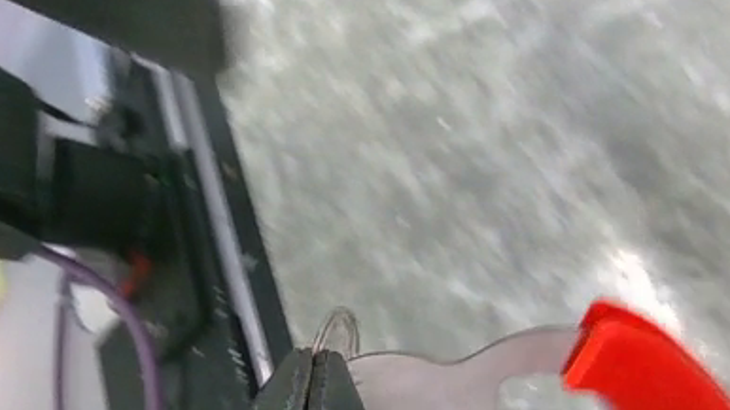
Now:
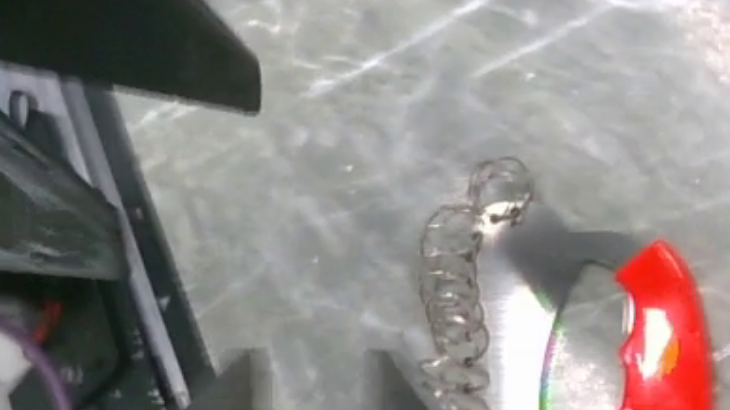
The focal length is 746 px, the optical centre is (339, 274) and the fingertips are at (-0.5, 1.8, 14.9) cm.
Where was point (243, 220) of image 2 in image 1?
[331, 178]
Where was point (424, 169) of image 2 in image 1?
[527, 125]
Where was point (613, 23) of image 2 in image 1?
out of view
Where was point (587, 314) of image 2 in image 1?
[707, 292]
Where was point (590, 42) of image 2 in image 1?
out of view
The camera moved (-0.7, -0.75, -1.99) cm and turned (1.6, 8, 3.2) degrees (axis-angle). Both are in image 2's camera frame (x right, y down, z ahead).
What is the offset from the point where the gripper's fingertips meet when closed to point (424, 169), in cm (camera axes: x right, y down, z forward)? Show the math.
In image 1: (527, 125)
Lens distortion: small
Without the rotation = (527, 125) rotated by (-1.6, -8, -3.2) degrees = (411, 143)
Disparity in y = 143 - 169 = -26 px
Pixels from centre = 143 - 274 = -131 px
Depth = (focal length × move down - pixels from centre × move ahead) / disparity = (746 × (-0.75) - (-131) × (-1.99)) / (-26) = (-559.5 - 260.69) / (-26) = -820.19 / (-26) = 31.5 cm
Right of the camera = (x - centre x) × depth / focal length = (424 - 339) × 31.5 / 746 = 3.6 cm
Down from the camera = (y - centre y) × depth / focal length = (169 - 274) × 31.5 / 746 = -4.4 cm
From the fingertips = (right, down, depth) - fingertips = (3.6, -4.4, 31.5) - (-0.5, 1.8, 14.9) = (4.1, -6.2, 16.6) cm
Would closing now pinch that exact spot? no
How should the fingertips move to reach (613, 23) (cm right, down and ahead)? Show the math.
In image 1: out of view, so can't triangulate
Estimated depth ≈ 26.9 cm
Right of the camera = (x - centre x) × depth / focal length = (613 - 339) × 26.9 / 746 = 9.9 cm
Down from the camera = (y - centre y) × depth / focal length = (23 - 274) × 26.9 / 746 = -9.1 cm
From the fingertips = (right, down, depth) - fingertips = (9.9, -9.1, 26.9) - (-0.5, 1.8, 14.9) = (10.4, -10.9, 12.0) cm
Would closing now pinch that exact spot? no
